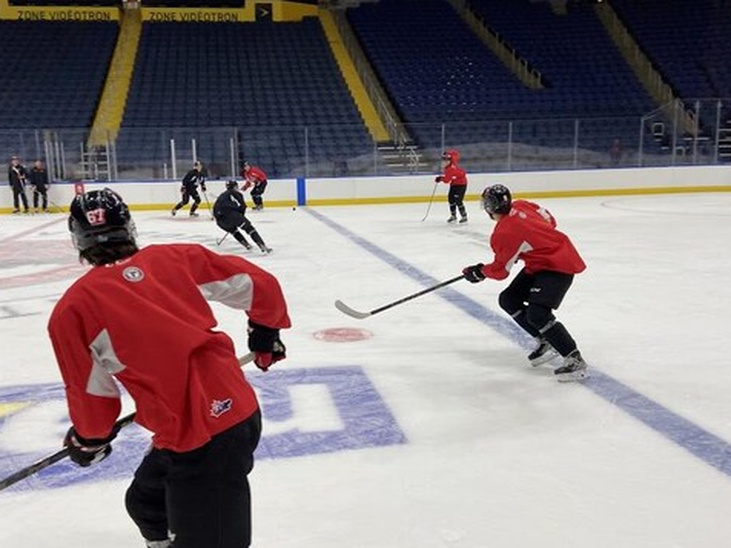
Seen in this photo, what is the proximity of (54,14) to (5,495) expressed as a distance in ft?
78.4

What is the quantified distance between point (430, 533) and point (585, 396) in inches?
61.9

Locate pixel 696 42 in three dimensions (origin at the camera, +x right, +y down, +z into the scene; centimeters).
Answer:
(995, -700, 2279)

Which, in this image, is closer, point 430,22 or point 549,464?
point 549,464

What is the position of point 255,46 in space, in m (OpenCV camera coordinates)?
(-3.36, -6.94, 22.24)

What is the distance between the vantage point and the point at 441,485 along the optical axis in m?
2.66

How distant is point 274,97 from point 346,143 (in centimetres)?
479

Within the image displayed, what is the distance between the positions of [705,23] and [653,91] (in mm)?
3639

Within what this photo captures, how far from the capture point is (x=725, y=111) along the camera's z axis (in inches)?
672

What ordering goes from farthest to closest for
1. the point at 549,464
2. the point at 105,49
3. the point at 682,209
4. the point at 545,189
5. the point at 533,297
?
the point at 105,49 > the point at 545,189 > the point at 682,209 > the point at 533,297 > the point at 549,464

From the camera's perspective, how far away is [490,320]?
5197 mm

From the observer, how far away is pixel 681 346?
4492 millimetres

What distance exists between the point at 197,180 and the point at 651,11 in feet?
58.7

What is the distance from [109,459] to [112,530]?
571 mm

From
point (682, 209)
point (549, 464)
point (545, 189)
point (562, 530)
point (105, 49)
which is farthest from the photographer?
point (105, 49)

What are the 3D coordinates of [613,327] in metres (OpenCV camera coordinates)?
(1.64, 0.36, 4.96)

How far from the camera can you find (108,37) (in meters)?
21.8

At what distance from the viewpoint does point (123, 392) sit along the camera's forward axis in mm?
3745

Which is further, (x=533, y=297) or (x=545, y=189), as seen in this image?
(x=545, y=189)

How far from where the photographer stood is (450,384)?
3.81m

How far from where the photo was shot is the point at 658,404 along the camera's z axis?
348 cm

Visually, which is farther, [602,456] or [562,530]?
[602,456]

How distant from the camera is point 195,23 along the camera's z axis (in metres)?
23.2
